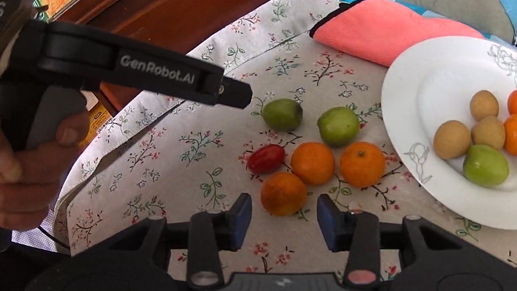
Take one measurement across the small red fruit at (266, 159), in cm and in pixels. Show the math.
Real size: about 3.2 cm
Opposite edges: (249, 170), (284, 149)
Size in pixels = sqrt((284 - 249)^2 + (170 - 149)^2) = 41 px
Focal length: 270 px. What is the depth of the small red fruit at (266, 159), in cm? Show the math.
Distance = focal length * real size / size in pixels = 270 * 3.2 / 41 = 21.1 cm
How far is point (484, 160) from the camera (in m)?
0.139
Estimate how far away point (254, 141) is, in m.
0.239
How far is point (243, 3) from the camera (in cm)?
34.2
